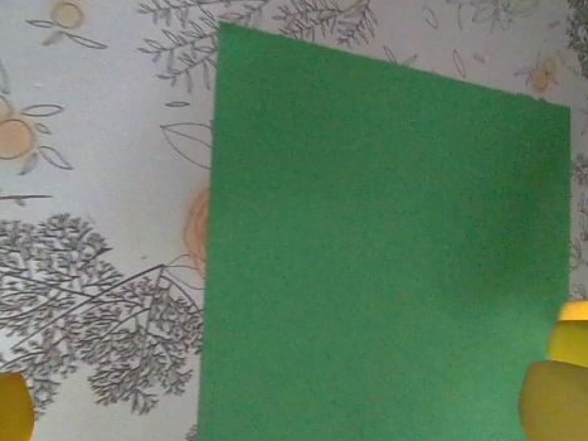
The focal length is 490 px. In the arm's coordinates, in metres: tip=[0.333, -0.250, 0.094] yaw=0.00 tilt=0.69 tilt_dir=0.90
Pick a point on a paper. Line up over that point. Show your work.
Paper: pixel (387, 311)
Going straight down, the gripper lands at: (167, 331)
Offset right in the picture ≈ 0.091 m
Offset up in the picture ≈ -0.001 m
Picture right, in the arm's axes = (cos(yaw), sin(yaw)) = (cos(0.00), sin(0.00)) = (1.000, 0.000)
Picture up, in the arm's axes = (-sin(yaw), cos(yaw)) = (0.000, 1.000)
Move = offset right × picture right + offset up × picture up = 0.091 × (1.000, 0.000) + (-0.001) × (0.000, 1.000) = (0.091, -0.001) m
Goal = tip + move = (0.333, -0.250) + (0.091, -0.001) = (0.424, -0.251) m
Length of the move = √(0.091² + (-0.001)²) = 0.091 m
Lined up to begin with (within 0.02 m)? 0.091 ≥ 0.02, so no
